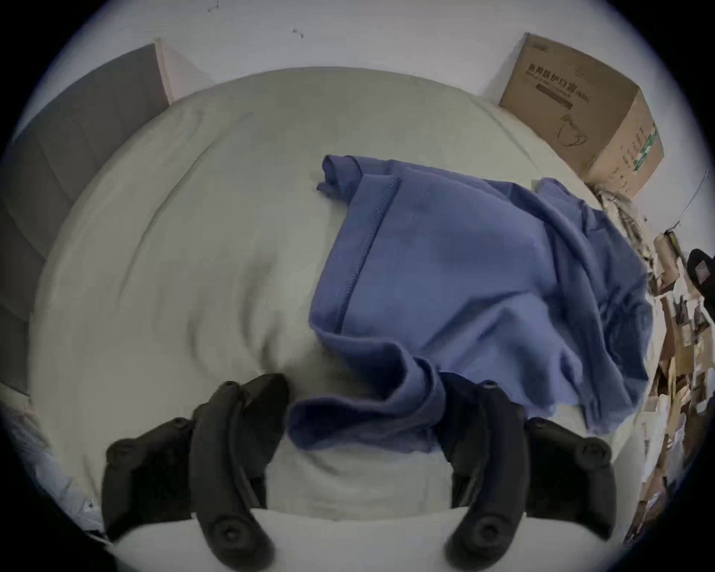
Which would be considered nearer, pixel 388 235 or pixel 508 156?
pixel 388 235

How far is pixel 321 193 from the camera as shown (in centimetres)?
13.6

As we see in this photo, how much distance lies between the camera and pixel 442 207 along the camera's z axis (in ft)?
0.385

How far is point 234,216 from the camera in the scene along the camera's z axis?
0.121 metres

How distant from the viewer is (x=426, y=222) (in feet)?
0.381

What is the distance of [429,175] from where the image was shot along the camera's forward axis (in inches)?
4.91

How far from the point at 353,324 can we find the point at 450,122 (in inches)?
13.89

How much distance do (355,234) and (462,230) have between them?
6.4 cm

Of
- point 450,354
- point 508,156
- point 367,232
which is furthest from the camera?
point 508,156

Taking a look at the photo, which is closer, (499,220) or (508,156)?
(499,220)

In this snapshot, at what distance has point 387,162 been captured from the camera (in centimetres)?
13.7

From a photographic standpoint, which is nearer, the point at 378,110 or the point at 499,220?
the point at 499,220

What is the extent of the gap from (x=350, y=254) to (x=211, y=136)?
0.841 feet

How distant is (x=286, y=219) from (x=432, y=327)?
10.6 centimetres

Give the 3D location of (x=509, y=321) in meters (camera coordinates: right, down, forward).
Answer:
(0.087, 0.020, 0.101)

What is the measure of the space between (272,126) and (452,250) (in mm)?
235

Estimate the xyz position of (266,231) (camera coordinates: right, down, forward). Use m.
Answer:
(-0.056, -0.034, 0.119)

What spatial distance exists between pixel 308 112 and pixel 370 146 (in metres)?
0.126

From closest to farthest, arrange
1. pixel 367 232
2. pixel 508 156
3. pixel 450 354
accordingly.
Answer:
pixel 450 354
pixel 367 232
pixel 508 156

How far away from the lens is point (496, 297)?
0.354 ft

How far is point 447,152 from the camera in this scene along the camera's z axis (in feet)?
0.622

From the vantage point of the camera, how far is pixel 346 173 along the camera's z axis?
0.134 m

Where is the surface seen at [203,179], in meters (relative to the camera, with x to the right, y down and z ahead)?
(-0.135, -0.094, 0.137)
